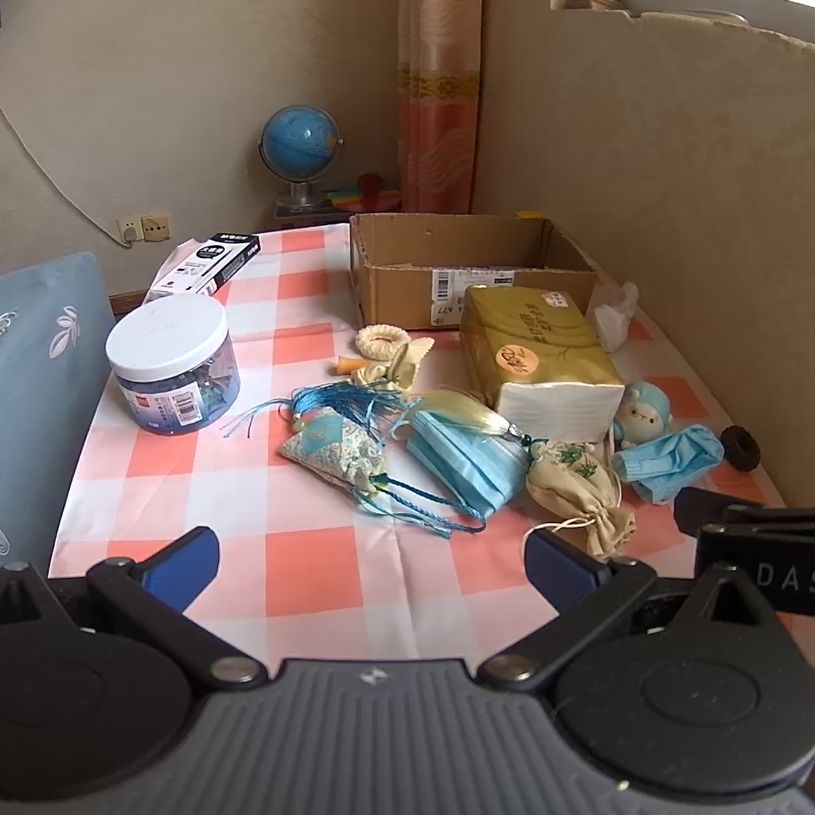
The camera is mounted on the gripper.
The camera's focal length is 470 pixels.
> To grab the blue mask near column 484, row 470 from the side while staying clear of the white-lidded jar, approach from its right or left side, camera's view? Return JSON.
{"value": "right"}
> If the wrist rolled 180 degrees so the camera is upside down, would the blue mask show up to the left or right of the white-lidded jar? Return JSON.
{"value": "left"}
